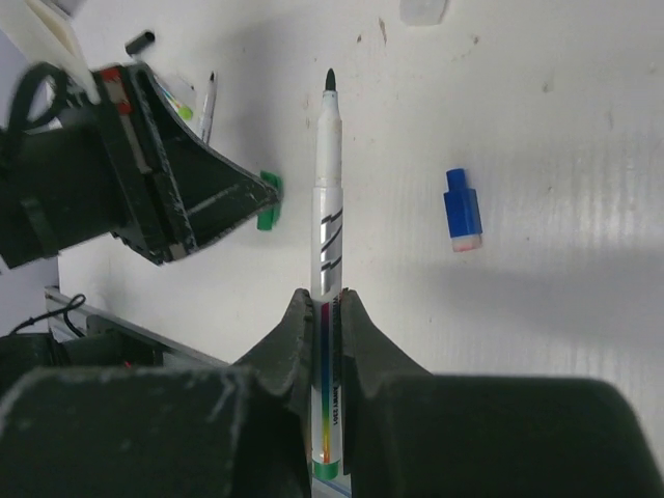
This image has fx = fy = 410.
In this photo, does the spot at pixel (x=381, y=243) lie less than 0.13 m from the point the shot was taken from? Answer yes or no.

no

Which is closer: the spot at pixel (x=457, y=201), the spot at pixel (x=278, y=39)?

the spot at pixel (x=457, y=201)

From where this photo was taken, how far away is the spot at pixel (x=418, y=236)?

0.22 m

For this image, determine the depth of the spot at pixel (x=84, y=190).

0.19 m

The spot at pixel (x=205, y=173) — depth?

0.23 m

